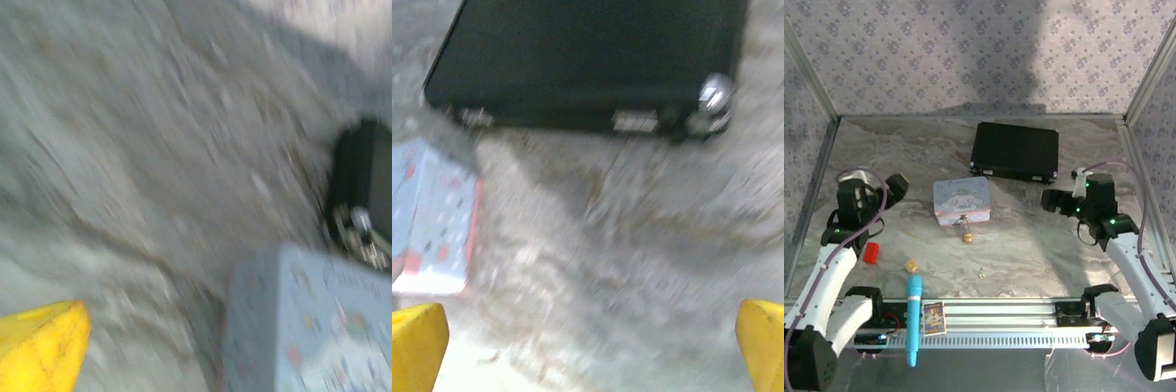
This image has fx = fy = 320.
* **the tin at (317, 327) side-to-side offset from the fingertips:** Right: 5.4 cm
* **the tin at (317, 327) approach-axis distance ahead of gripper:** 10.9 cm
